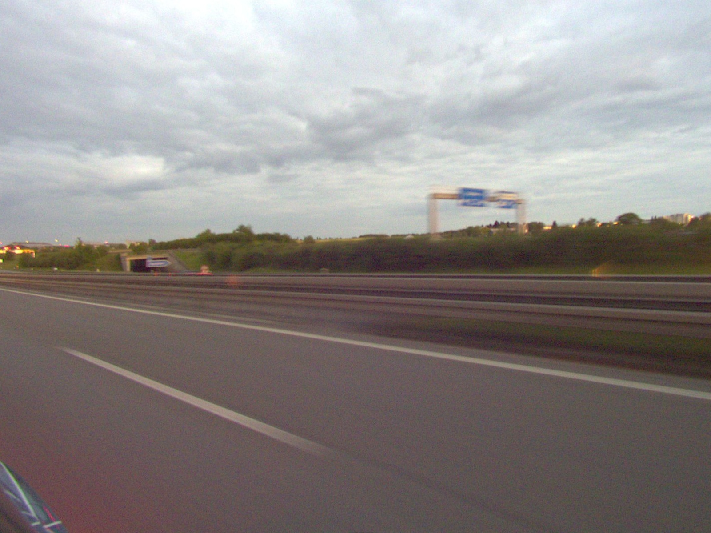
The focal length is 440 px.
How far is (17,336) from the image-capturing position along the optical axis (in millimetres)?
11020

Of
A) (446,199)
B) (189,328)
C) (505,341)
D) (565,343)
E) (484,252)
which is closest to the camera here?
(565,343)

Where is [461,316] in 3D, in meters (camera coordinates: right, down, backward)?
(2.03, 0.92, -8.41)

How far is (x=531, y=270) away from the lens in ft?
125

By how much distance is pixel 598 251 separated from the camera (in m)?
32.5

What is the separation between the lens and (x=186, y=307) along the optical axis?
60.8ft

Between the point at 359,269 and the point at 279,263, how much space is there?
21.3 metres

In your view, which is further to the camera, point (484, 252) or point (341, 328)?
point (484, 252)

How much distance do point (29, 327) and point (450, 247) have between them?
36068mm

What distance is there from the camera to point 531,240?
1518 inches

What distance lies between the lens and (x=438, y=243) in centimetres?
5060

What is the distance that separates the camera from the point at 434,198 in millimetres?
54553

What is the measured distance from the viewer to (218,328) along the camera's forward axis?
11.7 metres

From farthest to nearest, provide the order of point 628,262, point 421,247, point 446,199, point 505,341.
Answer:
point 446,199 → point 421,247 → point 628,262 → point 505,341

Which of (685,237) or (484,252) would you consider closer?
(685,237)

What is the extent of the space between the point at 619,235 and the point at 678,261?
404 centimetres

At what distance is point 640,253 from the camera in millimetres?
30411

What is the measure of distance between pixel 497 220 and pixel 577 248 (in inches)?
1155

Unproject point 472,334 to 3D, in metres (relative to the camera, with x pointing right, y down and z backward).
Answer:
(2.38, 1.34, -8.91)

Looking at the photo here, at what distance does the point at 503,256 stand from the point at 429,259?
30.0 ft

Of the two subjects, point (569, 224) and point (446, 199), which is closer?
point (569, 224)

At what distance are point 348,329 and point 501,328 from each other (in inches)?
139

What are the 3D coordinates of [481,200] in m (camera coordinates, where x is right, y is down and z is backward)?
(16.66, -8.43, -58.15)
